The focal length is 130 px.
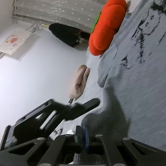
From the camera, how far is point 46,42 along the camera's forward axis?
2.73m

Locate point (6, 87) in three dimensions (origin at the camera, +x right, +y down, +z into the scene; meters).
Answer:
(-1.331, 0.034, 1.923)

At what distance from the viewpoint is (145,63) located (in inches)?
8.49

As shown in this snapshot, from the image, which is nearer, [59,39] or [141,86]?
[141,86]

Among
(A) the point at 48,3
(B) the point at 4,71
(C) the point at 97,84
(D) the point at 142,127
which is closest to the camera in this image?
(D) the point at 142,127

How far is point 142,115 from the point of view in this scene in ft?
0.54

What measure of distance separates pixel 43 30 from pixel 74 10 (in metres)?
1.01

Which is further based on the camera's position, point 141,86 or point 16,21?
point 16,21

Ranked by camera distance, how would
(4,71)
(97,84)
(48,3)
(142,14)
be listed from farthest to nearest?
(48,3)
(4,71)
(97,84)
(142,14)

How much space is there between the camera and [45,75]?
2248 millimetres

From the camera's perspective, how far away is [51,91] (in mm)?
2092

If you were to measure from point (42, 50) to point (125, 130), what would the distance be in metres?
2.68

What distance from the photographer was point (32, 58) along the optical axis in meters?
2.40

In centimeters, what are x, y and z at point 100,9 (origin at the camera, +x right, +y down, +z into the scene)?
(34.9, -151.9, 228.3)

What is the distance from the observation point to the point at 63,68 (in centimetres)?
243.2

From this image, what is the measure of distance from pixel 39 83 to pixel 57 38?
1343mm

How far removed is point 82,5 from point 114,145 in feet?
9.11

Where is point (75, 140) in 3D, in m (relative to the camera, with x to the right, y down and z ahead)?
(-0.006, 0.045, 0.093)

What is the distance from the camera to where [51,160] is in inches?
2.24

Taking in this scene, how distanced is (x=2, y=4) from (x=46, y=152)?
3.26m

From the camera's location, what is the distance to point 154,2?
230 millimetres

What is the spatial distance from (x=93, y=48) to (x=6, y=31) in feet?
9.55

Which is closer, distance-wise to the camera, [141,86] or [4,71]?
[141,86]
